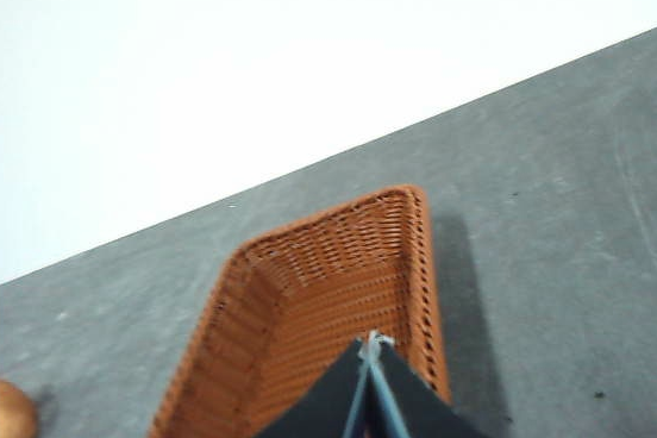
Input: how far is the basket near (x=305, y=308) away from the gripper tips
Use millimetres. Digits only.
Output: 351
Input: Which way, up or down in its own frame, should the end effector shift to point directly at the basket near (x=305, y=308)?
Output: down
